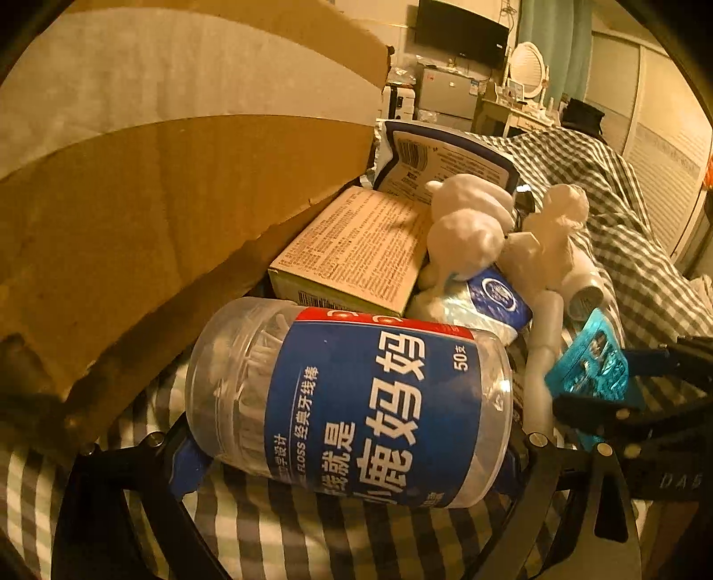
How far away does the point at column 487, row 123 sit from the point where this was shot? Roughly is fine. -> approximately 146 centimetres
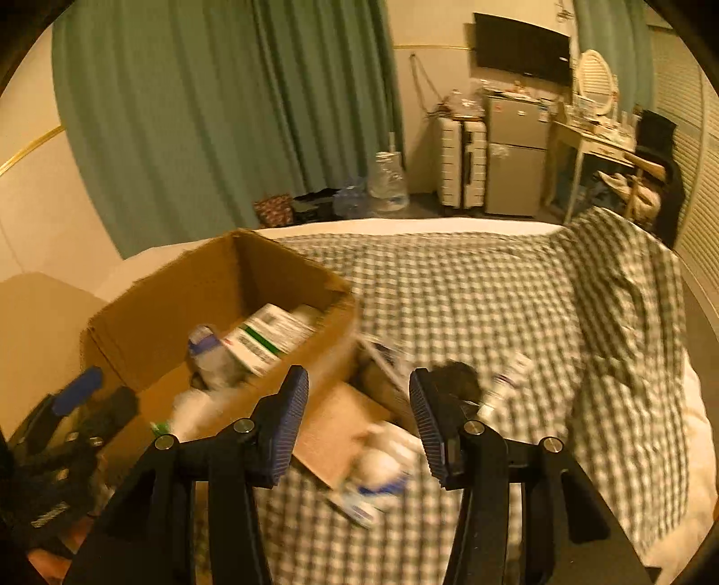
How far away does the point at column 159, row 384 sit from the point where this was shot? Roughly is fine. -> approximately 31 centimetres
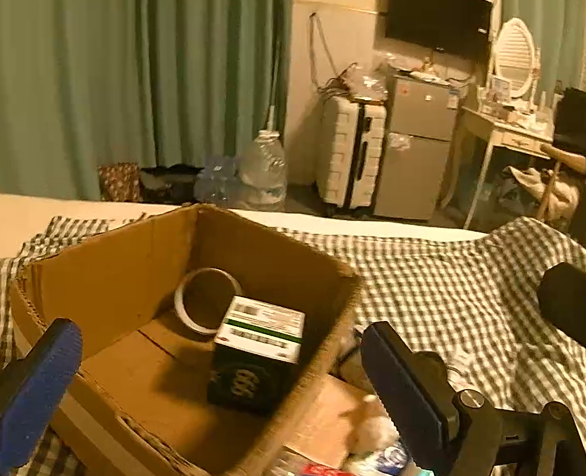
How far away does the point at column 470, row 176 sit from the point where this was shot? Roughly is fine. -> approximately 199 centimetres
